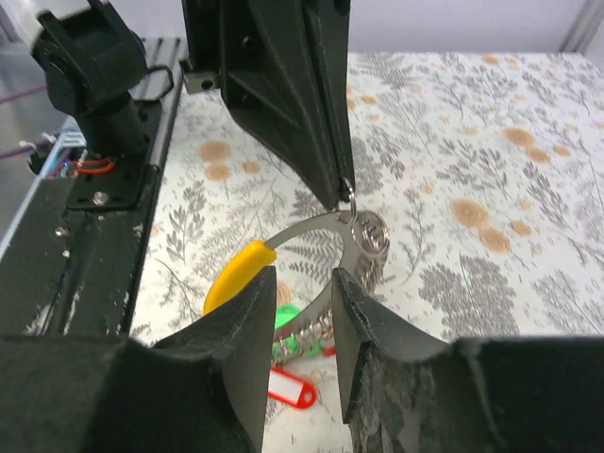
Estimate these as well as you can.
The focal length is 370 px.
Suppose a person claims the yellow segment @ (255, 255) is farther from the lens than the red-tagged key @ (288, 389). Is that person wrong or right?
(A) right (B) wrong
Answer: (B)
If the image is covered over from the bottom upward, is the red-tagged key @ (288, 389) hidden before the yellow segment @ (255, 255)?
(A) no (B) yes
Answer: (B)
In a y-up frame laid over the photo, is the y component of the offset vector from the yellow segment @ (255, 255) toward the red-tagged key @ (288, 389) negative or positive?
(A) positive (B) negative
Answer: (B)
